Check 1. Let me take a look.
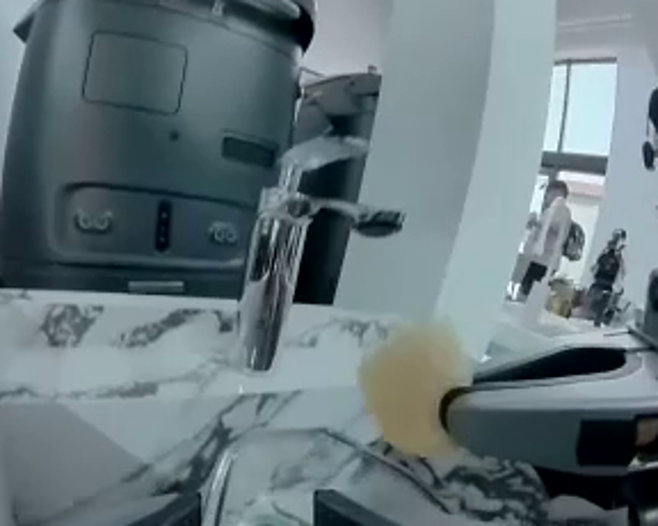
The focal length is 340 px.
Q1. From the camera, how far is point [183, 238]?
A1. 590 mm

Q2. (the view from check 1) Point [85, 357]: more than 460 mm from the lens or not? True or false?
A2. false

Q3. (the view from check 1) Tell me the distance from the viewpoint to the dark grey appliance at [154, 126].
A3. 524 mm

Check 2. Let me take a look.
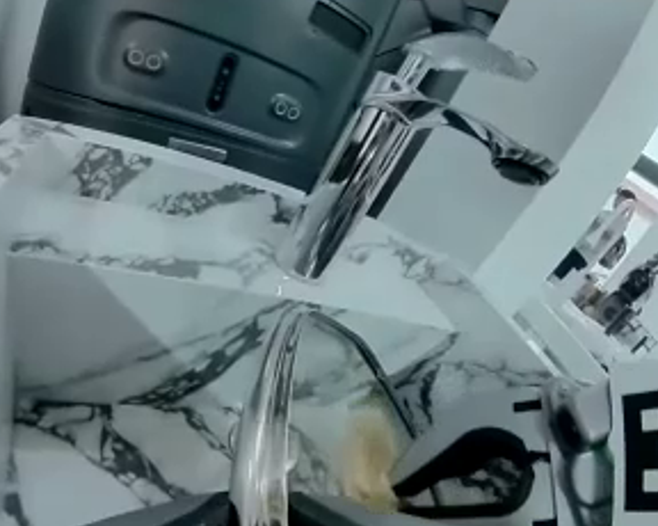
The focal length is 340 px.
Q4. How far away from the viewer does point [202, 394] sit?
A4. 254 mm

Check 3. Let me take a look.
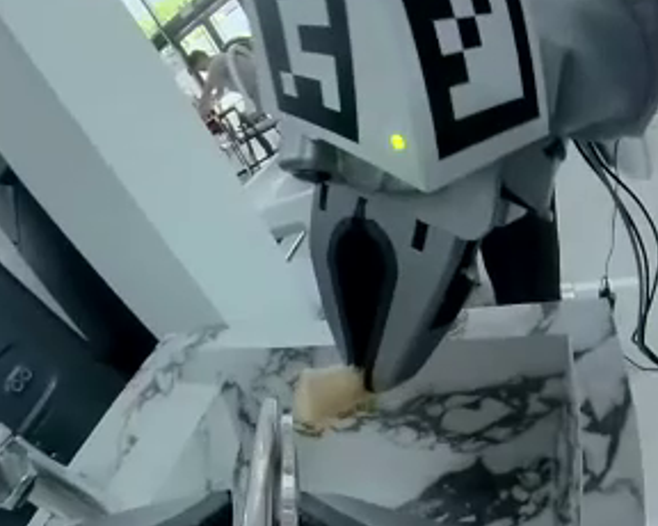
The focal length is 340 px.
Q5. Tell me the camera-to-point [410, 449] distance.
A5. 338 mm

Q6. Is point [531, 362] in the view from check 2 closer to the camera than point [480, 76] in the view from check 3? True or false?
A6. false

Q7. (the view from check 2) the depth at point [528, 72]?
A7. 163 mm

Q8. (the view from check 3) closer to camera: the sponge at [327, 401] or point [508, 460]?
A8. the sponge at [327, 401]

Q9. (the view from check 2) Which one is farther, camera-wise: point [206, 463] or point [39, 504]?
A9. point [206, 463]

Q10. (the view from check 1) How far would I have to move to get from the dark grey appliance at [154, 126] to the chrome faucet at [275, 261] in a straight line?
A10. 426 mm

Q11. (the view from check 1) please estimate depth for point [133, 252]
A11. 534 mm

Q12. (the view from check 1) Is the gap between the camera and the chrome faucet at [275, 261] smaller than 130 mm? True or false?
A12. false

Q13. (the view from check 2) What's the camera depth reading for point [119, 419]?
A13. 212 mm

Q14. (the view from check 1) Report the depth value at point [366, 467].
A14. 342 mm

